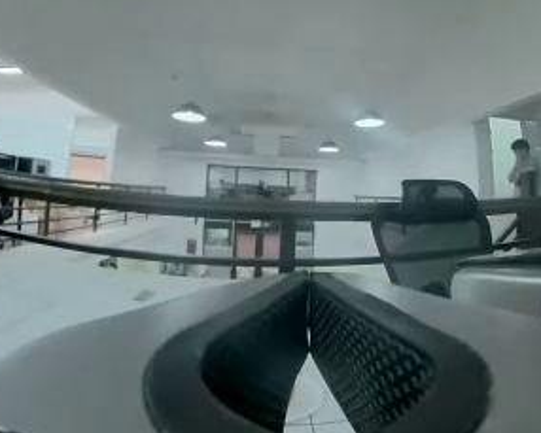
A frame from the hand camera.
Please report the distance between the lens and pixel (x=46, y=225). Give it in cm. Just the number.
343.0
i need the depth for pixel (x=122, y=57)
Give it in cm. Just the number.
371.2
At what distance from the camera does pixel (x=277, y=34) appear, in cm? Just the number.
345.8
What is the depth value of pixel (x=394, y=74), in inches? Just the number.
163.8
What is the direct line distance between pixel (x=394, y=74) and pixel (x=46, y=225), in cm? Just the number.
578.0
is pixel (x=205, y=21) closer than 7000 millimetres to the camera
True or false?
True
